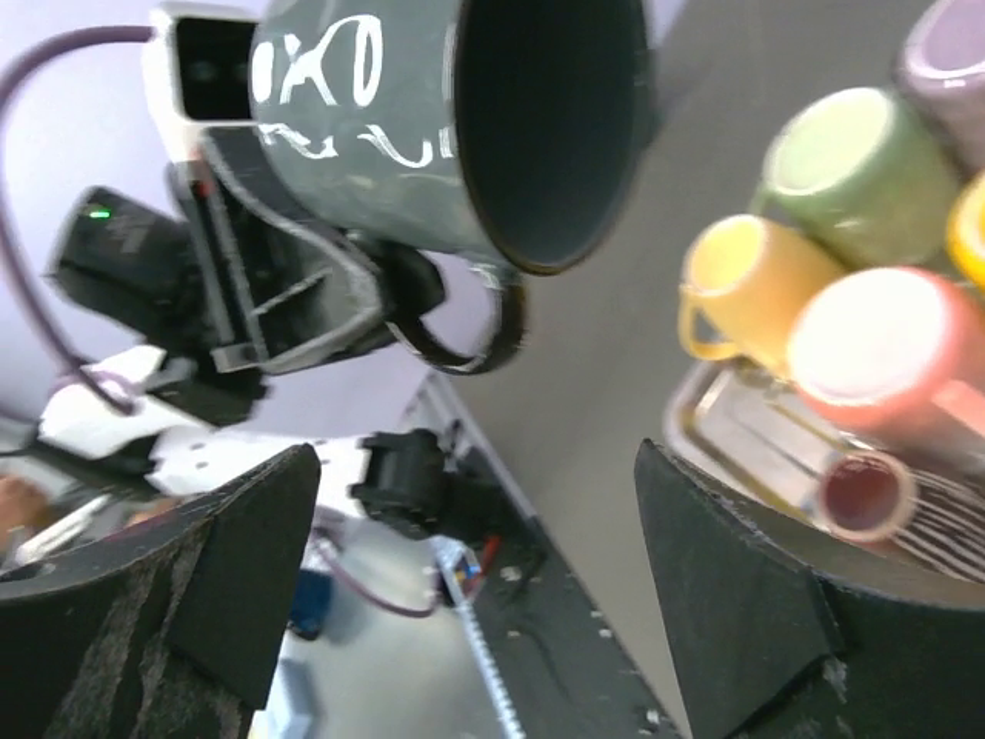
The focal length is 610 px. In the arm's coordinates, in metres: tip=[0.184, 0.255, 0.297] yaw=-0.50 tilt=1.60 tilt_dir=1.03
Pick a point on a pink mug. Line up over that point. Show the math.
Pink mug: at (887, 345)
Going straight down, the gripper lands at: (941, 677)
Offset right in the picture ≈ 0.067 m (measured in the arm's xy plane; from this camera angle, the point appears left of the landing spot)
Offset up in the picture ≈ 0.109 m
Picture right, in the arm's axes = (cos(yaw), sin(yaw)) = (cos(-0.50), sin(-0.50)) = (0.878, -0.479)
Picture up, in the arm's axes = (-sin(yaw), cos(yaw)) = (0.479, 0.878)
Move = offset right × picture right + offset up × picture up = 0.067 × (0.878, -0.479) + 0.109 × (0.479, 0.878) = (0.111, 0.064) m
Goal = tip + move = (0.184, 0.255) + (0.111, 0.064) = (0.295, 0.319) m
Distance to move = √(0.111² + 0.064²) = 0.128 m
Lined up before the move (within 0.02 m)? 0.128 ≥ 0.02, so no
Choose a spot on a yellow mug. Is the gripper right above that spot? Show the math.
Yellow mug: at (754, 273)
Going straight down, the gripper lands at: (941, 677)
Offset right in the picture ≈ 0.032 m (measured in the arm's xy plane; from this camera angle, the point appears left of the landing spot)
Offset up in the picture ≈ 0.186 m
Picture right, in the arm's axes = (cos(yaw), sin(yaw)) = (cos(-0.50), sin(-0.50)) = (0.878, -0.479)
Picture up, in the arm's axes = (-sin(yaw), cos(yaw)) = (0.479, 0.878)
Move = offset right × picture right + offset up × picture up = 0.032 × (0.878, -0.479) + 0.186 × (0.479, 0.878) = (0.117, 0.148) m
Goal = tip + move = (0.184, 0.255) + (0.117, 0.148) = (0.301, 0.403) m
Distance to move = √(0.117² + 0.148²) = 0.189 m
Lined up (within 0.02 m)? 0.189 ≥ 0.02, so no
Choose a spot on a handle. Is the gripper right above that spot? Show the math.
Handle: at (702, 350)
Going straight down, the gripper lands at: (941, 677)
Offset right in the picture ≈ -0.043 m
Offset up in the picture ≈ 0.228 m
Picture right, in the arm's axes = (cos(yaw), sin(yaw)) = (cos(-0.50), sin(-0.50)) = (0.878, -0.479)
Picture up, in the arm's axes = (-sin(yaw), cos(yaw)) = (0.479, 0.878)
Move = offset right × picture right + offset up × picture up = -0.043 × (0.878, -0.479) + 0.228 × (0.479, 0.878) = (0.071, 0.221) m
Goal = tip + move = (0.184, 0.255) + (0.071, 0.221) = (0.255, 0.476) m
Distance to move = √(0.071² + 0.221²) = 0.232 m
Lined up (within 0.02 m)? 0.232 ≥ 0.02, so no
